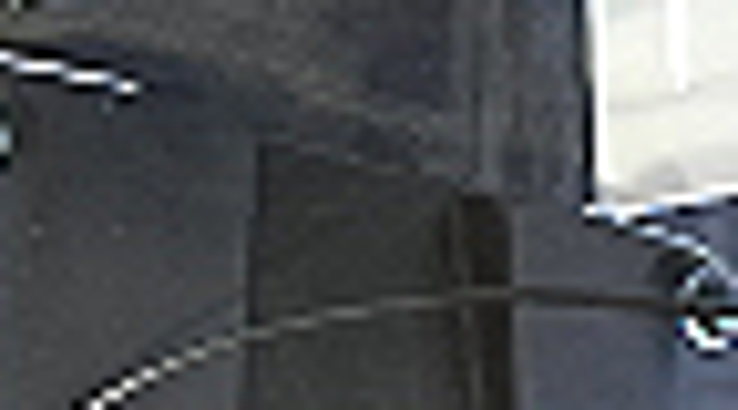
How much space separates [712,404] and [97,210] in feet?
1.516

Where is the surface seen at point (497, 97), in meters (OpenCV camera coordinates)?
(0.133, -0.115, 1.005)

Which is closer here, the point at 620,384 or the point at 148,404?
the point at 148,404

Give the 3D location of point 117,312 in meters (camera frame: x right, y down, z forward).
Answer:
(-0.127, 0.055, 0.454)

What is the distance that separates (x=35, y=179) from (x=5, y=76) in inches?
2.25

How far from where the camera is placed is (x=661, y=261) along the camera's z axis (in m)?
0.702

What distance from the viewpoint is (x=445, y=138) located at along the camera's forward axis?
958 millimetres

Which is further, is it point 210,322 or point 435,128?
point 435,128

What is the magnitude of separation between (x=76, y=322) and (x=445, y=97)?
0.596 m

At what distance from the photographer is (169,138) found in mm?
504

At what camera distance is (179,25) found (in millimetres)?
811

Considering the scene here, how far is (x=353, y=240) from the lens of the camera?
603 mm

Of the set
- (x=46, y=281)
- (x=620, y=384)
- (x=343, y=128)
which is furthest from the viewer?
(x=343, y=128)

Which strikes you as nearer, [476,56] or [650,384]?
[650,384]

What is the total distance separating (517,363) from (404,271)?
9.1 centimetres

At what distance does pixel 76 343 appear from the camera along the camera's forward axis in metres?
0.437

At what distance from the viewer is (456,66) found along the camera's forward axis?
981 millimetres

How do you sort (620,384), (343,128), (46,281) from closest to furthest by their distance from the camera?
(46,281) < (620,384) < (343,128)

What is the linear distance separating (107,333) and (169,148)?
0.366ft

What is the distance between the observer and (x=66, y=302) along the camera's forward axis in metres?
0.441

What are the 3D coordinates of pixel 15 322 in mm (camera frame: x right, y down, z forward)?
(-169, 57, 423)

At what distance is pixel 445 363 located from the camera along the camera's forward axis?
605 millimetres

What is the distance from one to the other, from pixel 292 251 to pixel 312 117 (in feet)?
1.052
